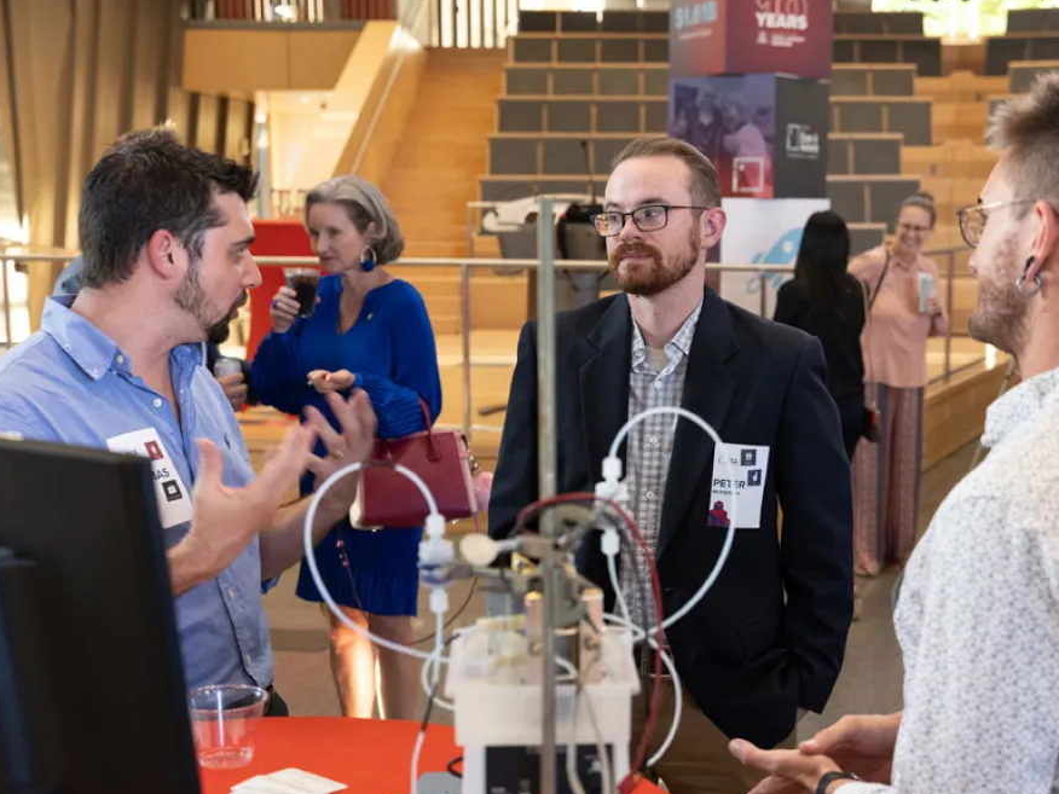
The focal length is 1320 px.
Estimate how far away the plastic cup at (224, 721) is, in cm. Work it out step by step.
Opposite edges: (228, 684), (228, 769)
True size ≈ 10.8 cm
Size in the image = 769 - 684 = 85 px
Distance = focal length × true size / size in the image = 1320 × 10.8 / 85 = 167.7 cm
